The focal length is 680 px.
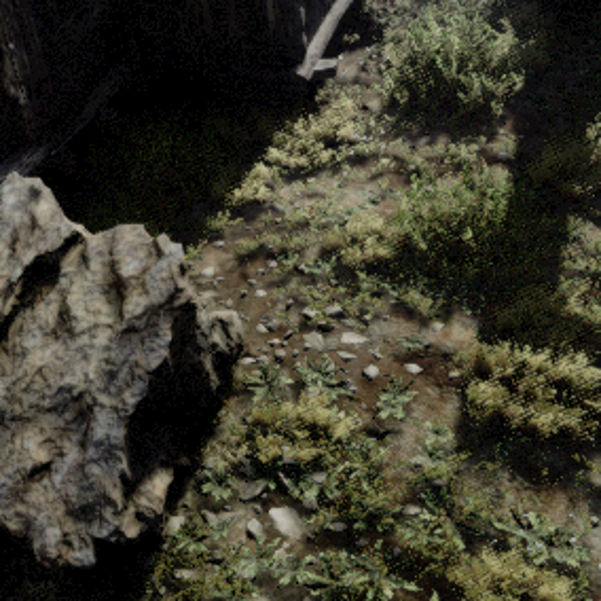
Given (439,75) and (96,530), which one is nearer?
(96,530)

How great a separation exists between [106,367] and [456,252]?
3731mm

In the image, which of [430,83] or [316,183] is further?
[430,83]

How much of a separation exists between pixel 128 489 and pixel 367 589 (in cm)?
164

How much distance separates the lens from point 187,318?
4411 mm

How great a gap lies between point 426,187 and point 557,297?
6.86ft

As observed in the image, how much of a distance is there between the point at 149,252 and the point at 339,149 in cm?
389

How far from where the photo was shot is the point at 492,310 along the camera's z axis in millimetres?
6011

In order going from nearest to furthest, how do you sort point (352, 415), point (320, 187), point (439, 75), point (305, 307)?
point (352, 415), point (305, 307), point (320, 187), point (439, 75)

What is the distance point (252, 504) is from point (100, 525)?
1250mm

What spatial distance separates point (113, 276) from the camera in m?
4.67

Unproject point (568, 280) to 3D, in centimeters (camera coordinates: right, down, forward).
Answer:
(232, -18, 646)

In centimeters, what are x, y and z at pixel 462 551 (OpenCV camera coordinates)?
(101, 163, 459)

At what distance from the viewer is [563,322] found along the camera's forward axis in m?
5.88

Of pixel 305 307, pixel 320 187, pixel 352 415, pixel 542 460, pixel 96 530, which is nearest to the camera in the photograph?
pixel 96 530

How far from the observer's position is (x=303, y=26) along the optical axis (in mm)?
8283

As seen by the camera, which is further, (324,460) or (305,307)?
(305,307)

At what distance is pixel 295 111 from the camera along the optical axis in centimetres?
843

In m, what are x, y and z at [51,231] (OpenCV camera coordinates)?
(-1.97, -0.54, 5.09)

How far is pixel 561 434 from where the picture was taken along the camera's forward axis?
525cm

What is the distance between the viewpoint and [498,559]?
174 inches

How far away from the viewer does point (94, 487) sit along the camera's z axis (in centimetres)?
396

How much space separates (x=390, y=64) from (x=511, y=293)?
4664mm
